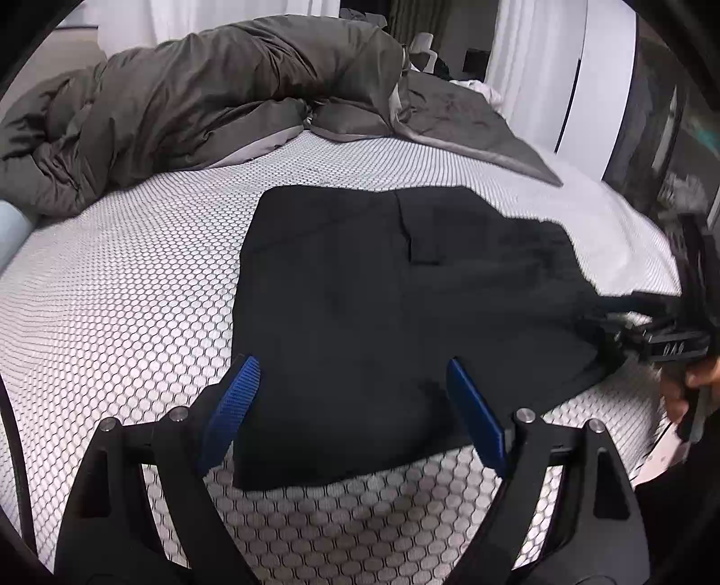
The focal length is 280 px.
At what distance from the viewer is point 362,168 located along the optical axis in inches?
21.63

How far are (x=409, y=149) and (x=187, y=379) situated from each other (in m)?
0.708

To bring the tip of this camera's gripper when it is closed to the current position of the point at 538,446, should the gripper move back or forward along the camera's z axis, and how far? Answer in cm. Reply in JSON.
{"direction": "back", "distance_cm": 7.9}

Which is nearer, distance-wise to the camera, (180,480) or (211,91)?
(180,480)

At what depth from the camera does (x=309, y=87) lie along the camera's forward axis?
2.031 feet

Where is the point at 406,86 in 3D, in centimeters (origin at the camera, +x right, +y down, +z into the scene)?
(16.5, -63.0, 70.9)

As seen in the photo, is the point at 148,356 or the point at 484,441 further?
the point at 148,356

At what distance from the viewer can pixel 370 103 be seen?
65.0 centimetres

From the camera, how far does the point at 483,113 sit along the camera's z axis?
854mm

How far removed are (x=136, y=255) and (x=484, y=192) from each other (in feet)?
2.180

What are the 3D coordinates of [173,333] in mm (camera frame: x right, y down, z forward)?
(-174, 47, 226)

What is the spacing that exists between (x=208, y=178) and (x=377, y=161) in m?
0.366

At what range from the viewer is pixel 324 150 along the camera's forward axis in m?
0.606

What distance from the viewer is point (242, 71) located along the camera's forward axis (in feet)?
1.508

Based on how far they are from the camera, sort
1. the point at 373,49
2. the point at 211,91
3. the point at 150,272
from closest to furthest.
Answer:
the point at 150,272
the point at 211,91
the point at 373,49

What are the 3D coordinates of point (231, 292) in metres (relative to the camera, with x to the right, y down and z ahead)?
(-0.129, 0.007, 0.273)

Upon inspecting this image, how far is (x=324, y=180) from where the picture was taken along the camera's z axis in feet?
1.600

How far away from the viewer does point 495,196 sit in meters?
0.543

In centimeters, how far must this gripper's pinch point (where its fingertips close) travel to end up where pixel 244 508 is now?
13.9

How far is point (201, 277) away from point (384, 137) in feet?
2.145

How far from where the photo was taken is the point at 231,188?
446mm

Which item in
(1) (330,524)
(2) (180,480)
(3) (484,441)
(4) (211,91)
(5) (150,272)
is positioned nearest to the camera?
(2) (180,480)

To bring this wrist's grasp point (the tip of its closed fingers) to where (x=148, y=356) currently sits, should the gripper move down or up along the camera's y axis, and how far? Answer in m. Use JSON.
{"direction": "down", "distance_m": 0.033}

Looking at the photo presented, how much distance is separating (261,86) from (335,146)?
0.255 metres

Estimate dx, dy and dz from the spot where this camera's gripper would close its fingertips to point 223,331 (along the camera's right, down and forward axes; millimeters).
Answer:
(-121, 9, 106)

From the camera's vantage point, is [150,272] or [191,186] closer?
[150,272]

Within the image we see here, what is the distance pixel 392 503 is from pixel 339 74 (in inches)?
34.77
